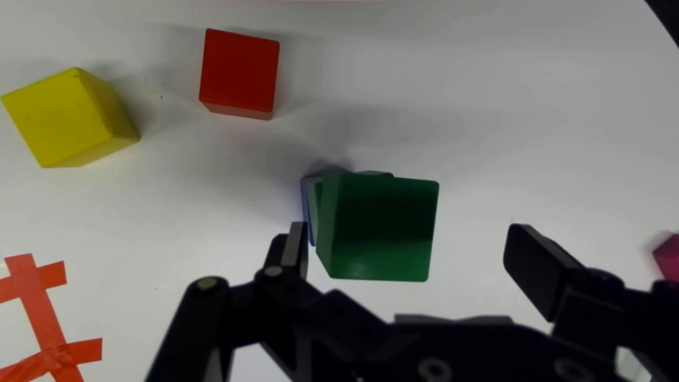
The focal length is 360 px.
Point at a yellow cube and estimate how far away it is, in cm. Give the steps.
Pixel: (64, 117)
Endpoints: (23, 139), (119, 97)
Size in pixels = √((119 − 23)² + (139 − 97)²) = 105 px
Actual size ≈ 6.9 cm
Depth = focal length × actual size ÷ size in pixels = 360 × 6.9 ÷ 105 = 23.7 cm
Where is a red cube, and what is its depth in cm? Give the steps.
Pixel: (240, 71)
Endpoints: (201, 69), (277, 80)
Size in pixels = √((277 − 201)² + (80 − 69)²) = 77 px
Actual size ≈ 5.1 cm
Depth = focal length × actual size ÷ size in pixels = 360 × 5.1 ÷ 77 = 23.8 cm
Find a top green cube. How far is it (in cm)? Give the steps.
Pixel: (383, 220)
Endpoints: (369, 279), (380, 176)
Size in pixels = √((380 − 369)² + (279 − 176)²) = 104 px
Actual size ≈ 4.9 cm
Depth = focal length × actual size ÷ size in pixels = 360 × 4.9 ÷ 104 = 17.0 cm
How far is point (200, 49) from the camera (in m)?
0.290
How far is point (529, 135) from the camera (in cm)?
35.0
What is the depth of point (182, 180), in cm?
29.4
